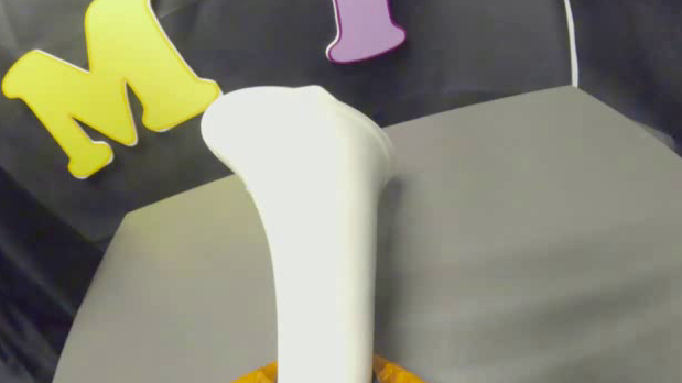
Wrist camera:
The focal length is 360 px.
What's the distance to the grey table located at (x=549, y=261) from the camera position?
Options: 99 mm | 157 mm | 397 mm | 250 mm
157 mm

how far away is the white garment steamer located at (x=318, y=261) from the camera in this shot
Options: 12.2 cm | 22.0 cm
12.2 cm

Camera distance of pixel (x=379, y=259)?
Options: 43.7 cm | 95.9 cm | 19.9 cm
19.9 cm

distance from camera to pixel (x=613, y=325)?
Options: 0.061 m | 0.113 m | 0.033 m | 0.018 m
0.113 m

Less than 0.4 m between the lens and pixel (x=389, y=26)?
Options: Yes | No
No

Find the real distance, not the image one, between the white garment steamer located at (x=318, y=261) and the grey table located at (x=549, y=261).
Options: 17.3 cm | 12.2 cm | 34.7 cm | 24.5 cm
12.2 cm

